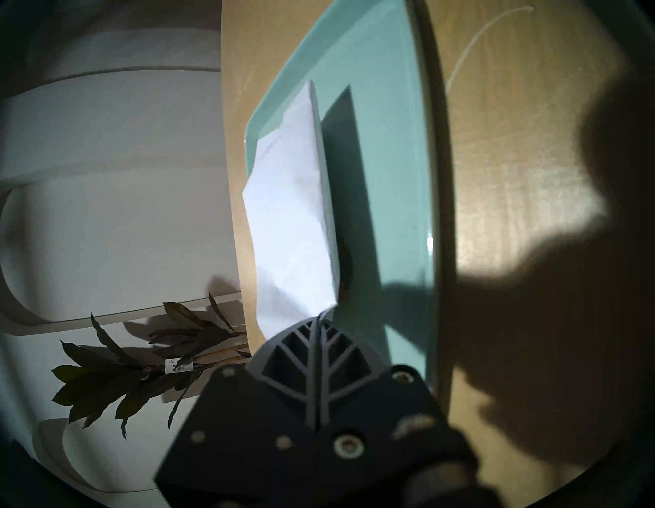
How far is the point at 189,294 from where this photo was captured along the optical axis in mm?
1430

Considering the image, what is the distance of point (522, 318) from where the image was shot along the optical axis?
0.244 ft

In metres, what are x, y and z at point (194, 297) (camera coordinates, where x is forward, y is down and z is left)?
(1.443, 0.267, 0.775)

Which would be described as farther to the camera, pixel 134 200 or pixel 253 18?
pixel 134 200

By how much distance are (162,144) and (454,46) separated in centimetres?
150.3

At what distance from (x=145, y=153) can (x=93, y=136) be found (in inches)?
11.27

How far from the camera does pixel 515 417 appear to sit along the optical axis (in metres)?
0.076

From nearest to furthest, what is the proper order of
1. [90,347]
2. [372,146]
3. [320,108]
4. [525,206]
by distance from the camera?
[525,206] → [372,146] → [320,108] → [90,347]

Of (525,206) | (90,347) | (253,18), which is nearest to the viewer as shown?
(525,206)

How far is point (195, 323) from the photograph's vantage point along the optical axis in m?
1.189

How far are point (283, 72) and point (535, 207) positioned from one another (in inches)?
7.20

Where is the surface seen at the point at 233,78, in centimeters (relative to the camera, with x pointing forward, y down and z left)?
(36.9, -28.3, 14.7)

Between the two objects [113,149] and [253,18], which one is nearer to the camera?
[253,18]

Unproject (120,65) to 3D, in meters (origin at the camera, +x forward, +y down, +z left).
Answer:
(1.160, -1.137, 1.239)

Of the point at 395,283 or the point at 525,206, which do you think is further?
the point at 395,283

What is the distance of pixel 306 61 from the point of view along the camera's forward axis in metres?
0.153

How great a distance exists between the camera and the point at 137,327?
113.0cm

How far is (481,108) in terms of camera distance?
0.248ft

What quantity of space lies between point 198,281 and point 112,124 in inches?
38.20

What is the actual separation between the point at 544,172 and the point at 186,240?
1601 millimetres

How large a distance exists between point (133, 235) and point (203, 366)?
814 millimetres

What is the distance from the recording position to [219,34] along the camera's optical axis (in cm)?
142.5

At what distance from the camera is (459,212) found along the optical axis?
3.56 inches
